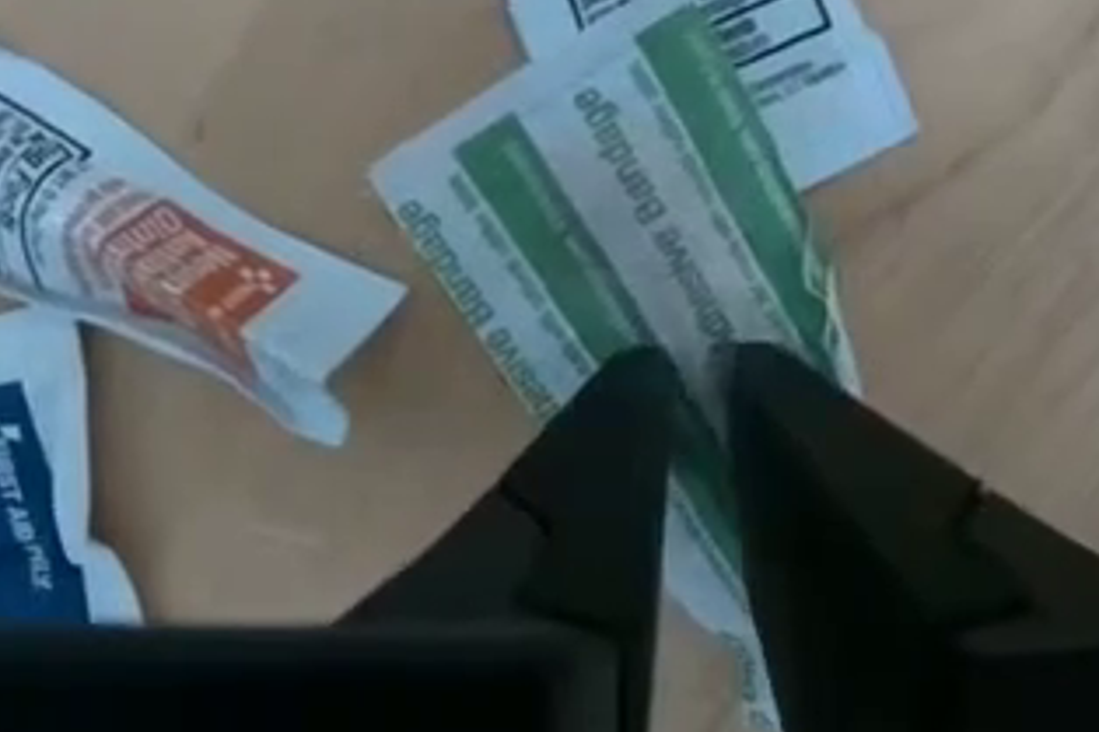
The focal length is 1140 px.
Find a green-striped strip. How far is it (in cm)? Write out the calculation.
Location: (694, 68)
Endpoints: (666, 18), (835, 333)
Size in the image = √((835 - 666)² + (333 - 18)²) = 357 px
Real size ≈ 3.1 cm
Depth = focal length · real size / size in the image = 1140 · 3.1 / 357 = 9.9 cm
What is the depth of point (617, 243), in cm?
9.9
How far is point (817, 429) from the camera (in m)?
0.084
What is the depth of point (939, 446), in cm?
10.3
